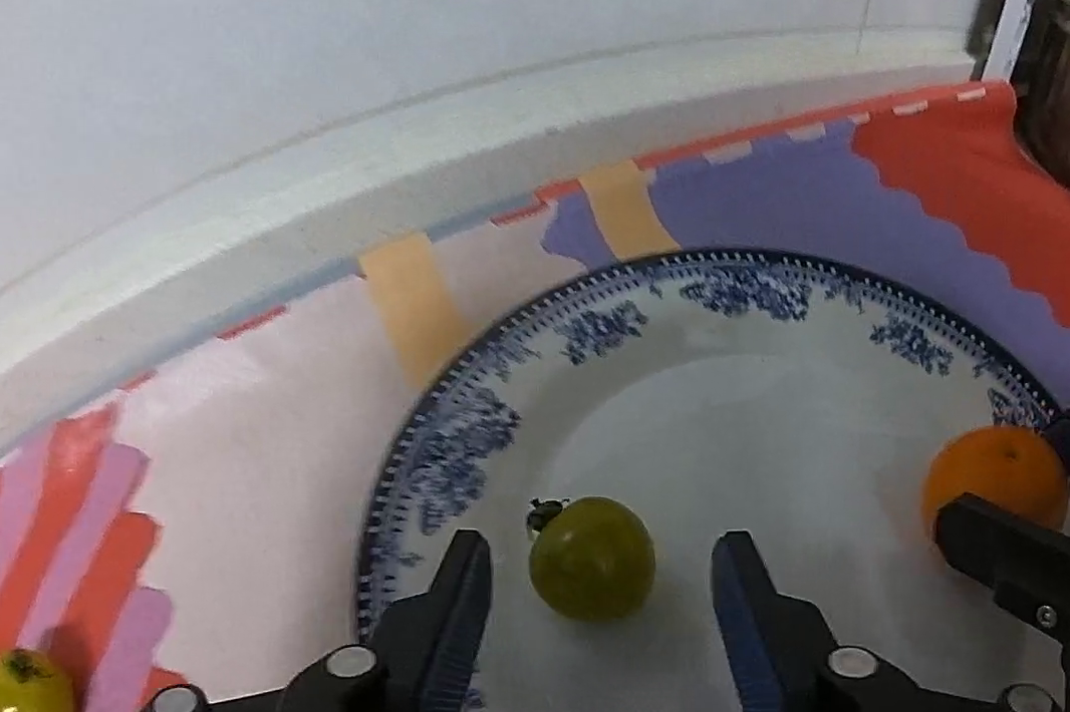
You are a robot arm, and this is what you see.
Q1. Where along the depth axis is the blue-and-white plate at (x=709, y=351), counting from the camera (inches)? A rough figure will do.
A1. 7

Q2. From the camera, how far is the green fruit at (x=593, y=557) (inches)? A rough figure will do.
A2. 5

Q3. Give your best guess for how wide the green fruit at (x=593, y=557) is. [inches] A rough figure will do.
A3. 1

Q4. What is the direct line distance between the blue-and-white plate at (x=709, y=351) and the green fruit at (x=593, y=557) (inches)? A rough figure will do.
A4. 3

